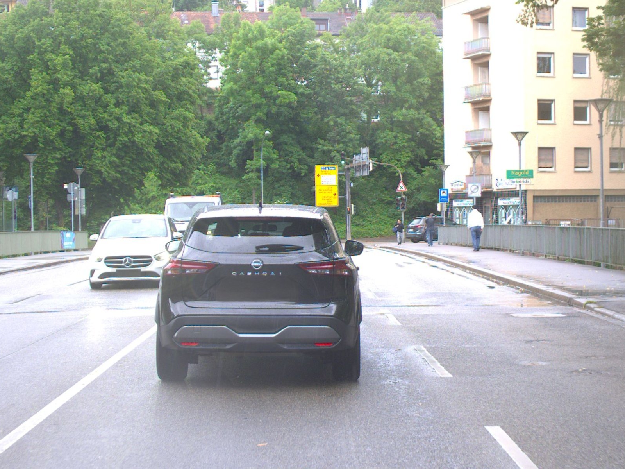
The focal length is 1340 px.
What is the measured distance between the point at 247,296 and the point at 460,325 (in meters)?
8.00

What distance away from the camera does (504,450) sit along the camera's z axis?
863cm

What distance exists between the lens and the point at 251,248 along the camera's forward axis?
36.4 feet

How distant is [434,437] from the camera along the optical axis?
9.15 metres

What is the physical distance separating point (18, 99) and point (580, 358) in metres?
69.5

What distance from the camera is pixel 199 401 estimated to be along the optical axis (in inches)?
432

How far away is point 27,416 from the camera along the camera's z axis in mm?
10161

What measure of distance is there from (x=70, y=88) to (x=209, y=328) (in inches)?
2770

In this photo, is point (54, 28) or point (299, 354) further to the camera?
point (54, 28)

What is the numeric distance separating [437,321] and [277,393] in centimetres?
814

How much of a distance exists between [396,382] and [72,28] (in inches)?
2740

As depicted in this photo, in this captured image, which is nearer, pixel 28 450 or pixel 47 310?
pixel 28 450

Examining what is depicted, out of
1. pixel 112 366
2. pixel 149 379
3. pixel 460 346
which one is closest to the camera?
pixel 149 379

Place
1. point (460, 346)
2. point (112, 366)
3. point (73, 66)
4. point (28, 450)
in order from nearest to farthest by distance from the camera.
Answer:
point (28, 450), point (112, 366), point (460, 346), point (73, 66)

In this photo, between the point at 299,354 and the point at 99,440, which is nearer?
the point at 99,440

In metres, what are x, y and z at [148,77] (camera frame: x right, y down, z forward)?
(-9.73, -9.22, 79.16)

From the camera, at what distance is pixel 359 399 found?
1113cm

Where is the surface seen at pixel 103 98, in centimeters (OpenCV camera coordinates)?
(-1229, -797, 7875)

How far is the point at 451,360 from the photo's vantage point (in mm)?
13957

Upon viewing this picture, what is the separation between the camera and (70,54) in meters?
79.2

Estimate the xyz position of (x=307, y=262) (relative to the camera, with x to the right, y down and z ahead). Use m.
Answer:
(-0.04, 0.23, 11.03)

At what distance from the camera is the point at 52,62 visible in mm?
78877

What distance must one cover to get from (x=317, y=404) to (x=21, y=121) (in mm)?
69069
